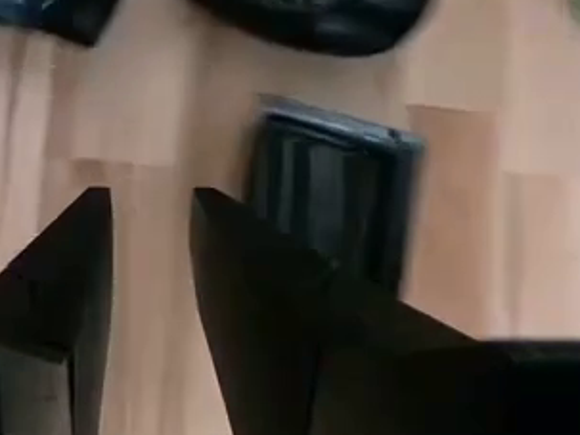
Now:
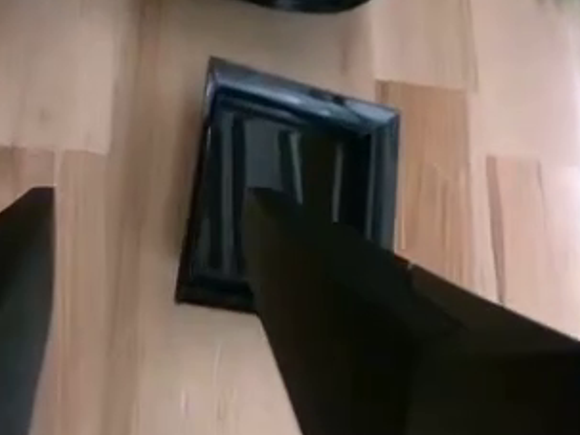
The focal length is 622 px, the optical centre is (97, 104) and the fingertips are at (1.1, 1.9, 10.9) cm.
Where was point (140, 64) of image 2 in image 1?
[203, 94]
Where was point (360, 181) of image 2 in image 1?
[388, 193]
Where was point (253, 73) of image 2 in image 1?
[297, 104]
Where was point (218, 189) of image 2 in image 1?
[262, 197]
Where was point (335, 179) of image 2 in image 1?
[369, 191]
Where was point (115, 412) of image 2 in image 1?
[173, 370]
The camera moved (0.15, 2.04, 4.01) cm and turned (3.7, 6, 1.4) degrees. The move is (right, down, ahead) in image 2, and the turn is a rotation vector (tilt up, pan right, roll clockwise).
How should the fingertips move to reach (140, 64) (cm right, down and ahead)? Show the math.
Match in image 1: (203, 94)
Lens distortion: small
Without the rotation = (203, 94) rotated by (-3.7, -6, -1.4) degrees = (137, 132)
Disparity in y = 132 - 64 = 68 px
Pixels from centre = 132 - 104 = 28 px
Depth = (focal length · move down - pixels from centre · move ahead) / disparity = (622 · 2.04 - 28 · 4.01) / 68 = (1268.88 - 112.28) / 68 = 1156.6 / 68 = 17.0 cm
Right of the camera = (x - centre x) · depth / focal length = (140 - 97) · 17.0 / 622 = 1.2 cm
Down from the camera = (y - centre y) · depth / focal length = (64 - 104) · 17.0 / 622 = -1.1 cm
Offset = (right, down, depth) - fingertips = (1.2, -1.1, 17.0) - (1.1, 1.9, 10.9) = (0.1, -3.0, 6.1) cm
Would the fingertips close on that exact spot? no
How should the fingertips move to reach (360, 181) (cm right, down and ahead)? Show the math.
Match in image 1: (388, 193)
Lens distortion: small
Without the rotation = (388, 193) rotated by (-3.7, -6, -1.4) degrees = (317, 224)
Disparity in x = 317 - 360 = -43 px
Pixels from centre = 317 - 97 = 220 px
Depth = (focal length · move right - pixels from centre · move ahead) / disparity = (622 · 0.15 - 220 · 4.01) / (-43) = (93.3 - 882.2) / (-43) = -788.9 / (-43) = 18.3 cm
Right of the camera = (x - centre x) · depth / focal length = (360 - 97) · 18.3 / 622 = 7.7 cm
Down from the camera = (y - centre y) · depth / focal length = (181 - 104) · 18.3 / 622 = 2.3 cm
Offset = (right, down, depth) - fingertips = (7.7, 2.3, 18.3) - (1.1, 1.9, 10.9) = (6.6, 0.4, 7.4) cm
Would the fingertips close on that exact spot? no
